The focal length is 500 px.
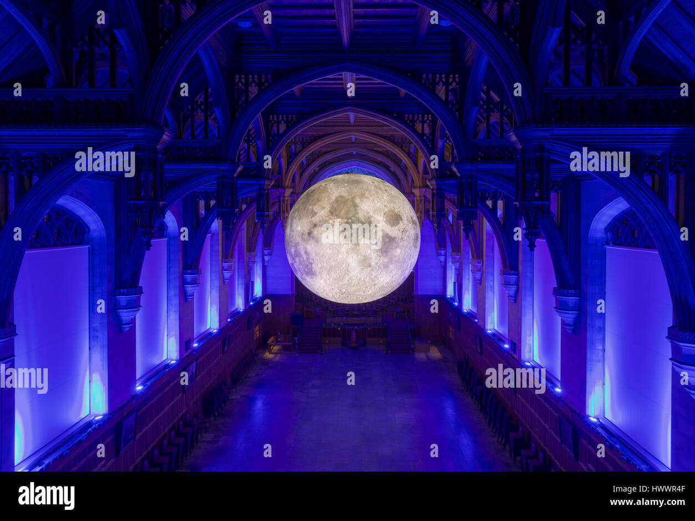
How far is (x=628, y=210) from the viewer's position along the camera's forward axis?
828 centimetres

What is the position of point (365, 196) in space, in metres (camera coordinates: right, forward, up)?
(0.27, 7.58, 0.96)

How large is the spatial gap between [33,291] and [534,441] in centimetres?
1048

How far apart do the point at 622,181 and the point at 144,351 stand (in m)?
10.5

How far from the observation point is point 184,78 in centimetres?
1036

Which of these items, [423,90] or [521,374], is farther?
[521,374]

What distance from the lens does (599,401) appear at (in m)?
9.09

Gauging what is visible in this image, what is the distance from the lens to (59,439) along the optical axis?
327 inches

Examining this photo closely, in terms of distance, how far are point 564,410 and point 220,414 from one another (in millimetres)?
9660

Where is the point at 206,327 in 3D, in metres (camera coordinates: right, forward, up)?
(-4.84, 17.32, -2.31)

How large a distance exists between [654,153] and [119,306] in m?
9.16

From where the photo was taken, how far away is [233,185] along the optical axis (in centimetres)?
1032

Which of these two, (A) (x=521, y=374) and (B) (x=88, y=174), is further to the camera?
(A) (x=521, y=374)

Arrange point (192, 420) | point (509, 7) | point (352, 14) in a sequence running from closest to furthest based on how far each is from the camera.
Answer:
point (509, 7) → point (352, 14) → point (192, 420)

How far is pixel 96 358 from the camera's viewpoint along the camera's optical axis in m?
9.35

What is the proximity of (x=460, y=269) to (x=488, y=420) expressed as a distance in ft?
29.8

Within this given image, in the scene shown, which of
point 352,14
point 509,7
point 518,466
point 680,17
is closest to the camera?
point 680,17

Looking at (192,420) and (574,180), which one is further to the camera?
(192,420)

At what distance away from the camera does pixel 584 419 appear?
358 inches

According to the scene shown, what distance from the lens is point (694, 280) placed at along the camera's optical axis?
19.9ft

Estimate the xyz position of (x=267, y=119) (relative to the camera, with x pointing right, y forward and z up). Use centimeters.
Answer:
(-221, 1388, 389)

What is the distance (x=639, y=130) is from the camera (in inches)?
241

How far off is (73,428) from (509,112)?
1055cm
